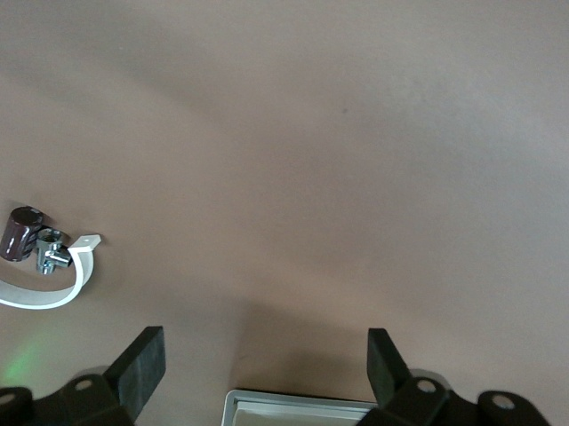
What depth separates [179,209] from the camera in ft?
1.235

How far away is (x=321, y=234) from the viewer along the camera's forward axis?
394 mm

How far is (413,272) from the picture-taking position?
1.390 ft

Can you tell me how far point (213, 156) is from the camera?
0.343 m

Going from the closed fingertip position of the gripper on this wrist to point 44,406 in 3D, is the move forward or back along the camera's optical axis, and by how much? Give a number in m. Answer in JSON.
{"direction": "back", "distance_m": 0.060}

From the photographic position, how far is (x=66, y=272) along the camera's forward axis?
42.4 centimetres

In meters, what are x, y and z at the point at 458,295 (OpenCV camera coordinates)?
(0.223, 0.103, 0.446)

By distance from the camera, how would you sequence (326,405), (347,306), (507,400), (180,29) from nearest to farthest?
(507,400) < (180,29) < (347,306) < (326,405)

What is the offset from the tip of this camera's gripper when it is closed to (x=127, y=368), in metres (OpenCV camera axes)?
(-0.045, -0.010, -0.046)

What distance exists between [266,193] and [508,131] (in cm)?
24.5

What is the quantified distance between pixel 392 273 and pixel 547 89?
0.243 m

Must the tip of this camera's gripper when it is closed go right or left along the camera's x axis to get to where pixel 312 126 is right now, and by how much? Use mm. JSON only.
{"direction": "right", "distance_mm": 34}

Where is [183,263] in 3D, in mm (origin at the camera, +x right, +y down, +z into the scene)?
(-125, 56, 416)

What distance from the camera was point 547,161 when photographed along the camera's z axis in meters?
0.346

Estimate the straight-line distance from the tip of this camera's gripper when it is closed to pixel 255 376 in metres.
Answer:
0.422

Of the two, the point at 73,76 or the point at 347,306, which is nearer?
the point at 73,76

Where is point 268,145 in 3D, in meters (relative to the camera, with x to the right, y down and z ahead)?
(-0.018, -0.069, 0.337)

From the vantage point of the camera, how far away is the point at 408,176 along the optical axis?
0.354 meters

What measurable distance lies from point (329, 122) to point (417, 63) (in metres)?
0.090

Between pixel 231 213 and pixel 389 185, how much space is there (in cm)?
17.2

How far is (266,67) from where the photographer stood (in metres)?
0.299

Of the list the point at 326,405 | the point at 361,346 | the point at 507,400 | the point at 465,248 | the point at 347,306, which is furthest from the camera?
the point at 326,405

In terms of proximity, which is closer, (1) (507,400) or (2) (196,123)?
(1) (507,400)

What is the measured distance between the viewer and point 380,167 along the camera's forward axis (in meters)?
0.349

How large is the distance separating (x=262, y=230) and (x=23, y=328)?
38.1cm

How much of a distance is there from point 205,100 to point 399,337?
0.405 m

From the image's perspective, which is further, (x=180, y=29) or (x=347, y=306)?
(x=347, y=306)
